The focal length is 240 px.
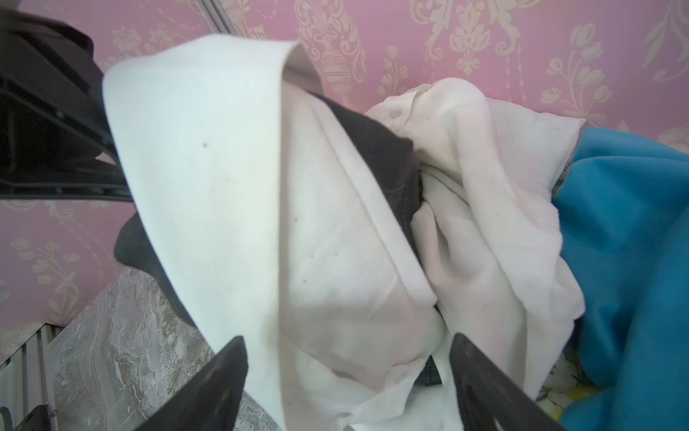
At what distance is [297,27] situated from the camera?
52.4 cm

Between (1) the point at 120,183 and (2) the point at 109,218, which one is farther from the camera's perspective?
(2) the point at 109,218

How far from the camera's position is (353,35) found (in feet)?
1.517

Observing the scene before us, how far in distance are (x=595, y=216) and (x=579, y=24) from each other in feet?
0.764

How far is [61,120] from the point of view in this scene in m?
0.100

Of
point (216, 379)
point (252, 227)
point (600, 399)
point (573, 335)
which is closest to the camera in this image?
point (216, 379)

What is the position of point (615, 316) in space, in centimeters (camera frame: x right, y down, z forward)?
(20.0, 7.4, 17.9)

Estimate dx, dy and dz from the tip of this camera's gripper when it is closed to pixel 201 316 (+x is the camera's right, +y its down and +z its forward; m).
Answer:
(-0.061, -0.008, 0.009)

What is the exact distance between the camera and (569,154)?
314mm

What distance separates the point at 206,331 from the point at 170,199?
0.180 feet

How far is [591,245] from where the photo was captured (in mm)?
217

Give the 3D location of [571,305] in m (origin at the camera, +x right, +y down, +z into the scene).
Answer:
(0.127, 0.050, 0.136)

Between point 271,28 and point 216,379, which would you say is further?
point 271,28

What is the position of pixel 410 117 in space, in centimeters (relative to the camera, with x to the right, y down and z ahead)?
(6.7, -9.0, 25.0)

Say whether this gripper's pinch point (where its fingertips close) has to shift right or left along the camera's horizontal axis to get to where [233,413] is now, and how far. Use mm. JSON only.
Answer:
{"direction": "left", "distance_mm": 38}

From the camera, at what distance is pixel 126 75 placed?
0.097m

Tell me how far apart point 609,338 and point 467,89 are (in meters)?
0.216

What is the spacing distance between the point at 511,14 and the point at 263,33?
53.0cm

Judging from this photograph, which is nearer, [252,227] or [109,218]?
[252,227]

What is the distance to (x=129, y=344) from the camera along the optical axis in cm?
41.9

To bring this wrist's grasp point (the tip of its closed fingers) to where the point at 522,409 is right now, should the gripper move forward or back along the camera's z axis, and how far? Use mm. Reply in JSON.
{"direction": "back", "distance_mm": 34}

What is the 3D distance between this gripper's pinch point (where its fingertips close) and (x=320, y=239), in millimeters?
41

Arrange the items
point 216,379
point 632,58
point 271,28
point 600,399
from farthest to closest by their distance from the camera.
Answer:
1. point 271,28
2. point 632,58
3. point 600,399
4. point 216,379

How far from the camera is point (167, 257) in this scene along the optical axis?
0.330 ft

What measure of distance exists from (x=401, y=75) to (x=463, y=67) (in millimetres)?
111

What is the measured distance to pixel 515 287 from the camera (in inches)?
5.51

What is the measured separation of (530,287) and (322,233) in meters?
0.123
